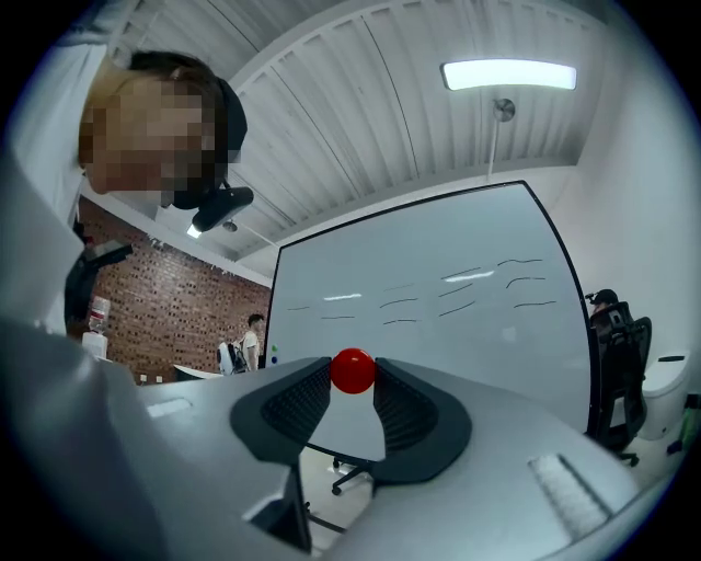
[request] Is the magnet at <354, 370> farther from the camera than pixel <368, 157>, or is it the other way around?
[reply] Pixel <368, 157>
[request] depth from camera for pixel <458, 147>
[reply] Approx. 1.30 m
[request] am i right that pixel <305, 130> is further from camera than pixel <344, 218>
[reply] Nope
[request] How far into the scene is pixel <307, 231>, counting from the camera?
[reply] Approx. 2.38 m
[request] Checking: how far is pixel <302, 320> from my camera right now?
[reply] Approx. 0.63 m
